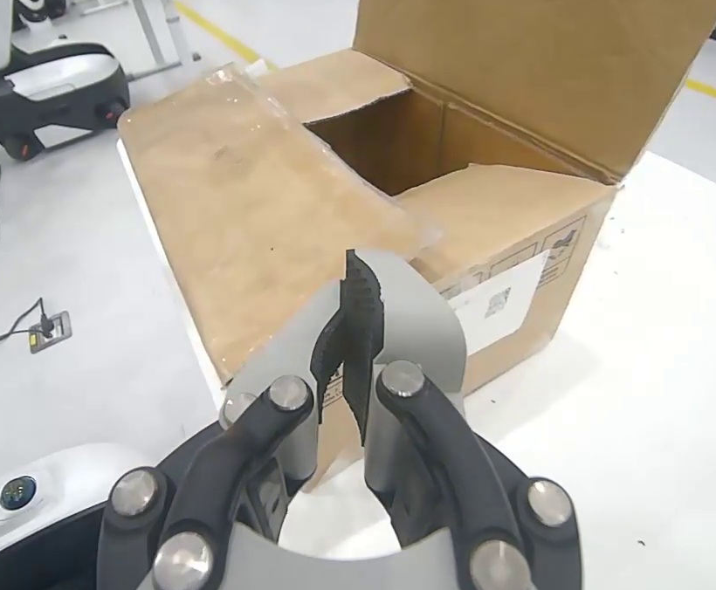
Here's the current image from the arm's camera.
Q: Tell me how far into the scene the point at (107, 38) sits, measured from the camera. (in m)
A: The depth is 2.792 m.
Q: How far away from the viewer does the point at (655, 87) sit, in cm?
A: 20.6 cm from the camera.
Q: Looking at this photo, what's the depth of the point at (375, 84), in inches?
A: The camera is 14.0 in from the point at (375, 84).
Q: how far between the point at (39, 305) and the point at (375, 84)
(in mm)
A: ~1349 mm
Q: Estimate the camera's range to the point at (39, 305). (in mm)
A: It's about 1248 mm away.
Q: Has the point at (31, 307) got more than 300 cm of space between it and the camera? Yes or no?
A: No.
